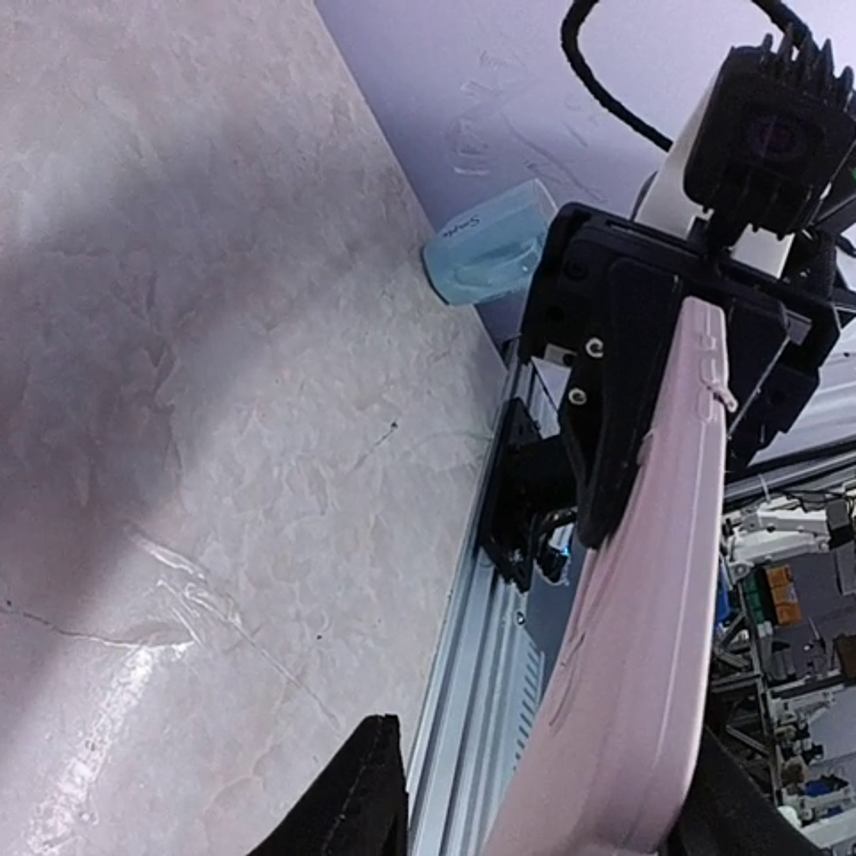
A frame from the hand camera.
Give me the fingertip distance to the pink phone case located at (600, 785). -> Distance is 2.7 centimeters.
